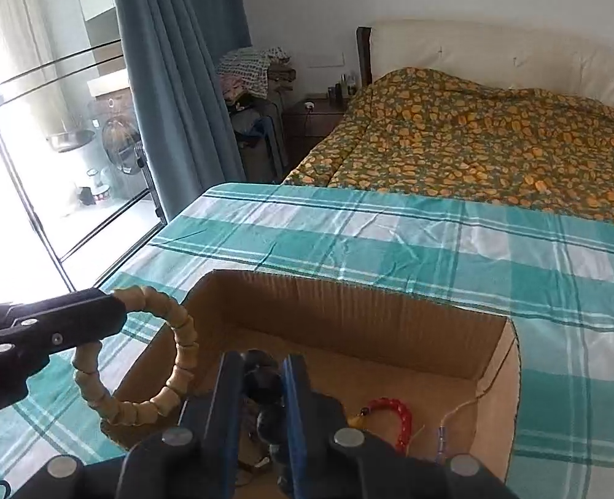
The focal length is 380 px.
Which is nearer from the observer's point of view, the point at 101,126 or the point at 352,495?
the point at 352,495

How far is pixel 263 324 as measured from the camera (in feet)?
1.29

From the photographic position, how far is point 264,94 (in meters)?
2.12

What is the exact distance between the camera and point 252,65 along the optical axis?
2.09 metres

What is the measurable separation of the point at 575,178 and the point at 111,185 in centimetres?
286.9

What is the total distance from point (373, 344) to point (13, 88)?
3.10 m

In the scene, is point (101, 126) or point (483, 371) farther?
point (101, 126)

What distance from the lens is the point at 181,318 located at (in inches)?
7.39

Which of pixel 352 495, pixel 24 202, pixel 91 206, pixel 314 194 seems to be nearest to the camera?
pixel 352 495

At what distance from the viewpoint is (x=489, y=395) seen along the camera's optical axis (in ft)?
0.94

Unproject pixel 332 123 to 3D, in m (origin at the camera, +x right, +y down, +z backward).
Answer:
(0.169, -0.773, -2.240)

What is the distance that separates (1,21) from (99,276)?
7.226 feet

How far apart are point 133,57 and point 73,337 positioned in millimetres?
1715

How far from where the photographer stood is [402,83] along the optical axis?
1.80 meters

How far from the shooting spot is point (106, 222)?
1721 millimetres

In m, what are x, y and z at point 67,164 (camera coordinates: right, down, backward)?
(-1.884, -0.707, -2.516)

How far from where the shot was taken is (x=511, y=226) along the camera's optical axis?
1.712 feet

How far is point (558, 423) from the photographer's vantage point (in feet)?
0.87

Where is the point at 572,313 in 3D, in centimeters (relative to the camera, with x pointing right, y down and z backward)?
(32.3, 7.1, -36.7)

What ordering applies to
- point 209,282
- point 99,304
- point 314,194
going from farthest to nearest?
point 314,194, point 209,282, point 99,304

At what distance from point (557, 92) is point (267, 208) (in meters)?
1.90

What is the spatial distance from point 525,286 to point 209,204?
55.8 cm

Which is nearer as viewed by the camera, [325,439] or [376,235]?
[325,439]
